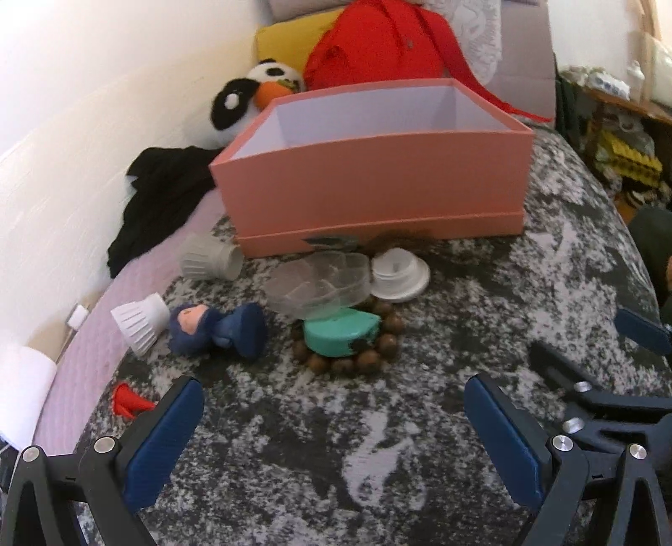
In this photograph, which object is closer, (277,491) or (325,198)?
(277,491)

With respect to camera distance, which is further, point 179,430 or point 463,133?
point 463,133

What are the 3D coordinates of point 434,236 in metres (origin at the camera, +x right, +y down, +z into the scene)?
(0.109, -0.049, 0.306)

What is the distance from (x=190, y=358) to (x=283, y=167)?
0.753 ft

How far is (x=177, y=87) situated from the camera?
0.468m

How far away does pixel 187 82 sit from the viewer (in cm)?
48.8

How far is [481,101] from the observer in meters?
0.292

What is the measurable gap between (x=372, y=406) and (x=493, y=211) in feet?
0.801

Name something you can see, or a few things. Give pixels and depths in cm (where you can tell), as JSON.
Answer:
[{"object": "red backpack", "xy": [377, 45], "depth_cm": 53.6}, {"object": "teal case", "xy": [340, 331], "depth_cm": 22.9}, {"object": "clear plastic dish", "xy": [319, 284]}, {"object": "yellow cushion", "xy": [289, 42]}, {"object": "white lid", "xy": [398, 275], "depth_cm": 26.9}, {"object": "open pink box", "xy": [377, 185], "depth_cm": 26.8}]

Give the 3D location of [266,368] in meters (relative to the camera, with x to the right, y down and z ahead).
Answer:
(-0.071, 0.087, 0.249)

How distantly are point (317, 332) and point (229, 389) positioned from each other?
108 millimetres

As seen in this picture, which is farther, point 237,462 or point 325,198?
point 325,198

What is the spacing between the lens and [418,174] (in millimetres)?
254

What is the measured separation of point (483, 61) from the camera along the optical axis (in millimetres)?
566

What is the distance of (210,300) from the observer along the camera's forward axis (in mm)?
324

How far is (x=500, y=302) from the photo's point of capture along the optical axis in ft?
0.831

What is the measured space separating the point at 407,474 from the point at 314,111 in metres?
0.559

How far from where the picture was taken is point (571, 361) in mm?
182
